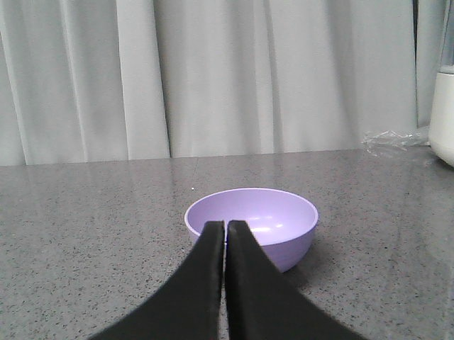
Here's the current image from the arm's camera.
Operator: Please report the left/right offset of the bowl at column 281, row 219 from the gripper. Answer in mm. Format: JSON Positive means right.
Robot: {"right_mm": 63}
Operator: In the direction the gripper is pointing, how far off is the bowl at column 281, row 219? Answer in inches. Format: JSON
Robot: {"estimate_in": 9.6}
